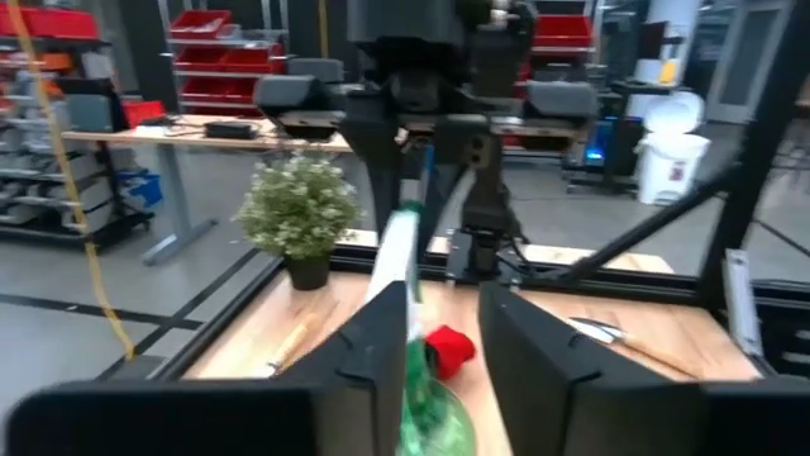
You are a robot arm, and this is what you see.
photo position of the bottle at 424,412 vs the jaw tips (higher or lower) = Lower.
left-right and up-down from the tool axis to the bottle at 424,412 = Left by 0.002m, down by 0.105m.
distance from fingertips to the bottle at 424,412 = 0.126m.
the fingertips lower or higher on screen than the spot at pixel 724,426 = Higher.
